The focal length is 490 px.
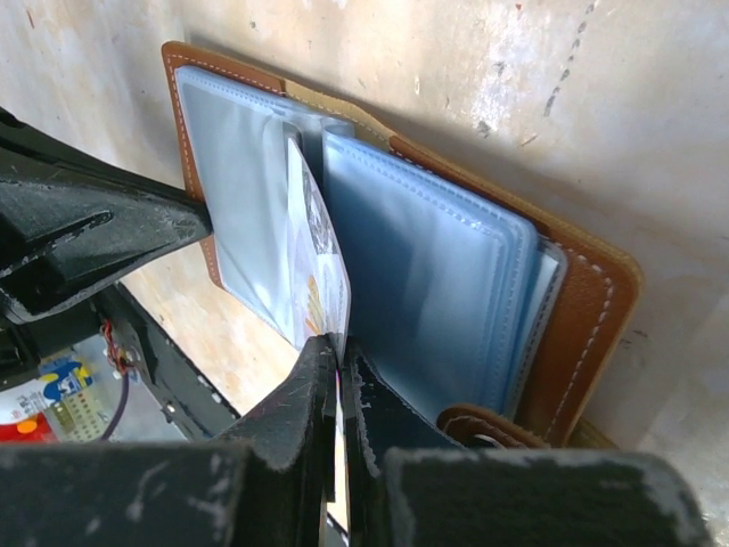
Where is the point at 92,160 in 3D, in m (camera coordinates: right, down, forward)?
(-0.103, -0.043, 0.184)

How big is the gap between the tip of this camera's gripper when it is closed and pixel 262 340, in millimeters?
89

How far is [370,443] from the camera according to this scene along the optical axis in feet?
0.235

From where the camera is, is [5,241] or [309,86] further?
[5,241]

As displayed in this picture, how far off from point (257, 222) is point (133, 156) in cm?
12.6

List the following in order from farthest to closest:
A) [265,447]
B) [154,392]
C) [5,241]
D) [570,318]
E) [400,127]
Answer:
[154,392] > [5,241] > [400,127] > [570,318] > [265,447]

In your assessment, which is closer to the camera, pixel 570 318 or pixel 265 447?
pixel 265 447

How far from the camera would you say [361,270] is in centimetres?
12.7

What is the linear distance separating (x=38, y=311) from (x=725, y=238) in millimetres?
217

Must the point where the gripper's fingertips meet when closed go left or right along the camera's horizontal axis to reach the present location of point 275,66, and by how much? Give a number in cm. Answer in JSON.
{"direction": "left", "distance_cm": 1.8}

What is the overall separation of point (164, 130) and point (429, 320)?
0.156m

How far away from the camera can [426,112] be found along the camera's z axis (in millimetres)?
108

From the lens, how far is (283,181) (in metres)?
0.142

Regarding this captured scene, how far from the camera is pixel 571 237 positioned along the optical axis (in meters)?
0.088

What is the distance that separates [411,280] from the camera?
11.4cm

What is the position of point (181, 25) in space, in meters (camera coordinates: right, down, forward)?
(-0.062, -0.084, 0.165)

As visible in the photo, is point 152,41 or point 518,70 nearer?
point 518,70

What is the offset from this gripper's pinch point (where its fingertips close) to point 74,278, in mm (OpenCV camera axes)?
(-110, -19, 47)

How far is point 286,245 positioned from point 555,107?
92 millimetres

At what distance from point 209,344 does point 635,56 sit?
10.27 inches

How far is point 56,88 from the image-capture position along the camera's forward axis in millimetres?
300

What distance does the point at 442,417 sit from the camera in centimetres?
10.8

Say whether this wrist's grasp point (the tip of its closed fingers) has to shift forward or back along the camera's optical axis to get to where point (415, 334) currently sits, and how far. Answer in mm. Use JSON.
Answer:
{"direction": "back", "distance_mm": 29}

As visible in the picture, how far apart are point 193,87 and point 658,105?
0.425ft

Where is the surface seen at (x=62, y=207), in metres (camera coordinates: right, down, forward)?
(-0.110, -0.024, 0.176)

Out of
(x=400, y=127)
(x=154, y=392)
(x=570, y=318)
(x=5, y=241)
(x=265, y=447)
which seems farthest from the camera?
(x=154, y=392)

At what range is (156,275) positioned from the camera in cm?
31.0
